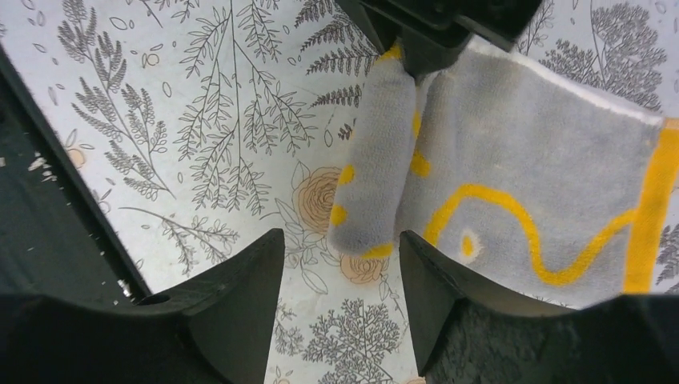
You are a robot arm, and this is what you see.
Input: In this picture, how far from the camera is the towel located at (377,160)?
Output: The towel located at (377,160) sits about 171 mm away.
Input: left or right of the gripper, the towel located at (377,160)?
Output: From what I can see, right.
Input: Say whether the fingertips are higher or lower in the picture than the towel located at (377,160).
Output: In the picture, the fingertips appear lower than the towel located at (377,160).
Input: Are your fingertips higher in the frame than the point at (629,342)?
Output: Yes.
